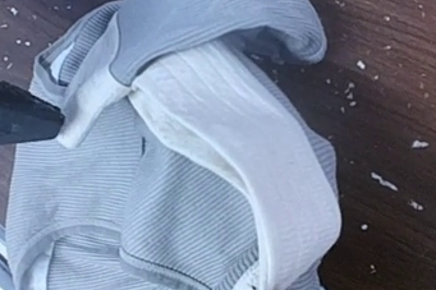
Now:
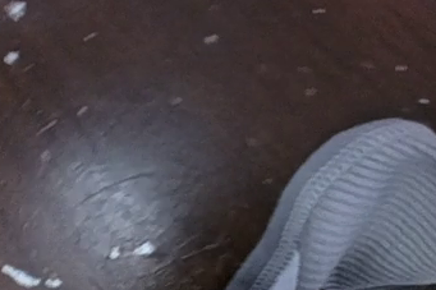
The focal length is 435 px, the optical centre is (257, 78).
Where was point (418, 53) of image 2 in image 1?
out of view
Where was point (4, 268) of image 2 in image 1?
out of view
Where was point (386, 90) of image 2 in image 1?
out of view
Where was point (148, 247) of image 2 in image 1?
out of view
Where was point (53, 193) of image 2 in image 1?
out of view
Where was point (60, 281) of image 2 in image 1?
out of view
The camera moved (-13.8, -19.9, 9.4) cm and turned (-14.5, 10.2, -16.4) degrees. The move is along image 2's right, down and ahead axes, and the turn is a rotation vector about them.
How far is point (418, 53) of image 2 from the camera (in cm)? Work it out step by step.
Same point in image 1: out of view, so can't triangulate
Depth: about 9.4 cm
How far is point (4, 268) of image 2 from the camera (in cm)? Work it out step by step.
Same point in image 1: out of view, so can't triangulate
Depth: about 9.5 cm
